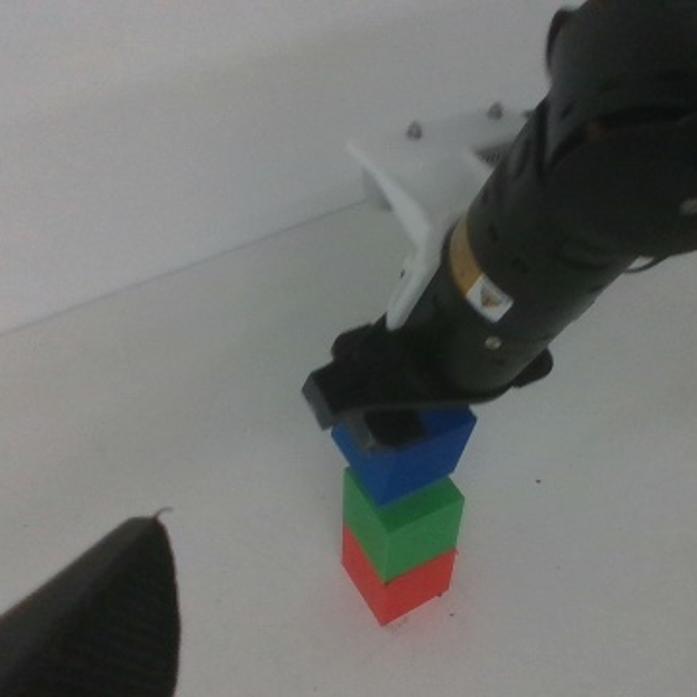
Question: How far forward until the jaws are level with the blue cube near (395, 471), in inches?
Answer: Approx. 11.1 inches

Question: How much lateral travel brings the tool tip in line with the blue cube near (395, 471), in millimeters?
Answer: Left: 13 millimeters

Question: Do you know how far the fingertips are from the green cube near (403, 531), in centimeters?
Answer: Approx. 35.4 centimeters

